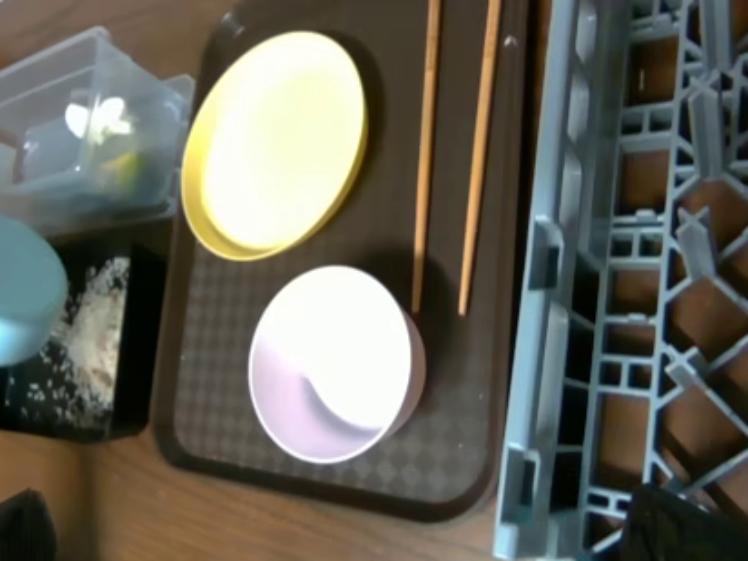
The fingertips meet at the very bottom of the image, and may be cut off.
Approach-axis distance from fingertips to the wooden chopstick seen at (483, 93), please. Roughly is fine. About 326 mm
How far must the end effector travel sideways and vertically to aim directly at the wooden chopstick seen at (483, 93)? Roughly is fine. 97 mm right, then 50 mm up
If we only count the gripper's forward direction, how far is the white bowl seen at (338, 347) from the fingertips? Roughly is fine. About 282 mm
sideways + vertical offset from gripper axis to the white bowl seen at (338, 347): 6 mm right, then 107 mm down
